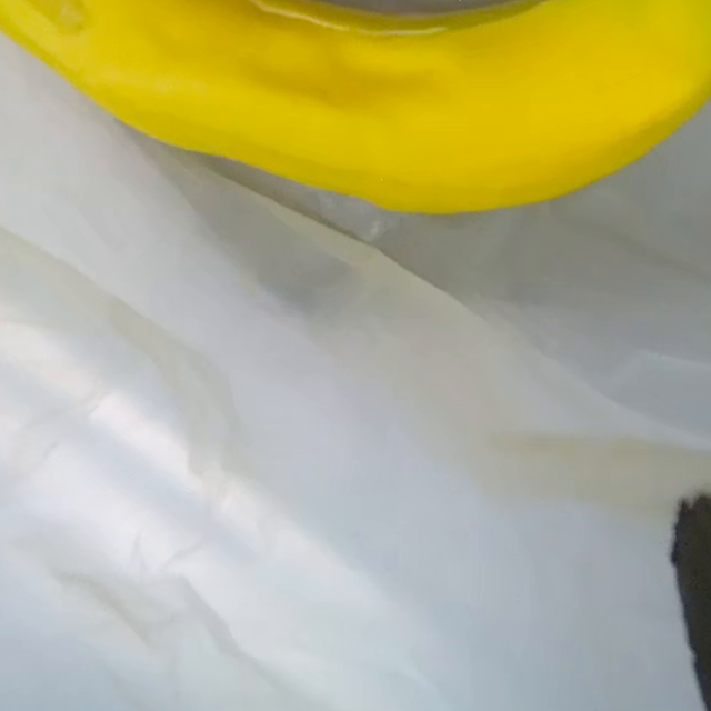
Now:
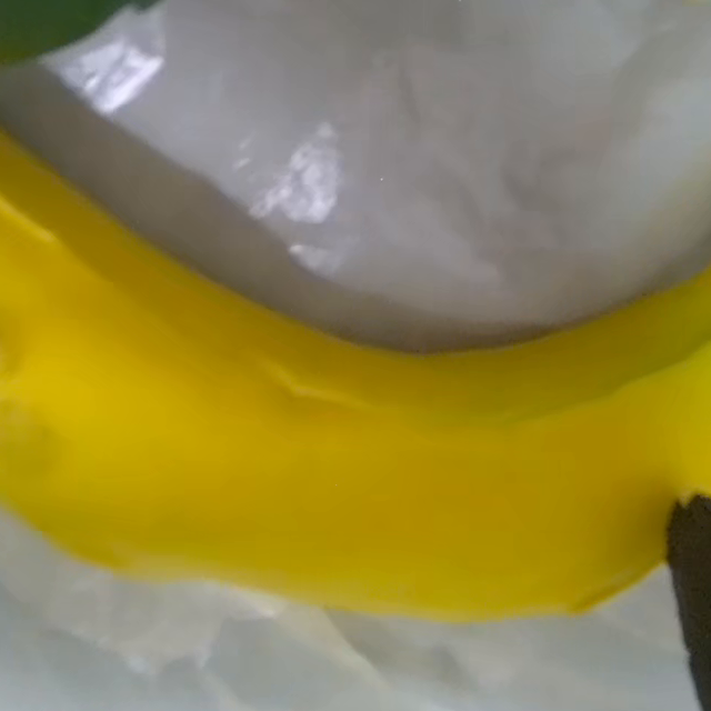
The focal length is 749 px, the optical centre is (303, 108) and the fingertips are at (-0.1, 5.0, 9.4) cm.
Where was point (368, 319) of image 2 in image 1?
[372, 2]
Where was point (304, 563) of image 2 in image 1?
[276, 134]
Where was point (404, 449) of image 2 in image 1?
[347, 50]
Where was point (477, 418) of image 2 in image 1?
[410, 32]
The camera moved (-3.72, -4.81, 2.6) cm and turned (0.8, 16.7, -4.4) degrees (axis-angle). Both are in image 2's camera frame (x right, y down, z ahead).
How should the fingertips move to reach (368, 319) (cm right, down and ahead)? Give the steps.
Match in image 1: (372, 2)
Lens distortion: small
Without the rotation = (372, 2) rotated by (-0.8, -16.7, 4.4) degrees = (160, 8)
Disparity in y = 8 − 319 = -311 px
Pixels from centre = 8 − 108 = -100 px
Depth = (focal length × move down − pixels from centre × move ahead) ÷ disparity = (749 × (-4.81) − (-100) × 2.6) ÷ (-311) = (-3602.69 − (-260)) ÷ (-311) = -3342.69 ÷ (-311) = 10.7 cm
Right of the camera ≈ 0.9 cm
Down from the camera ≈ 2.8 cm
Offset = (right, down, depth) − fingertips = (0.9, 2.8, 10.7) − (-0.1, 5.0, 9.4) = (1.0, -2.2, 1.3) cm
Is that point where the fingertips would close? no
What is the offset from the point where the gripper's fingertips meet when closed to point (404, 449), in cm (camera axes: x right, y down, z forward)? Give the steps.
Match in image 1: (347, 50)
Lens distortion: small
Without the rotation = (347, 50) rotated by (-0.8, -16.7, 4.4) degrees = (130, 54)
Disparity in y = 54 − 449 = -395 px
Pixels from centre = 54 − 108 = -54 px
Depth = (focal length × move down − pixels from centre × move ahead) ÷ disparity = (749 × (-4.81) − (-54) × 2.6) ÷ (-395) = (-3602.69 − (-140.4)) ÷ (-395) = -3462.29 ÷ (-395) = 8.8 cm
Right of the camera ≈ 1.2 cm
Down from the camera ≈ 3.7 cm
Offset = (right, down, depth) − fingertips = (1.2, 3.7, 8.8) − (-0.1, 5.0, 9.4) = (1.3, -1.3, -0.6) cm
Is that point where the fingertips would close? maybe
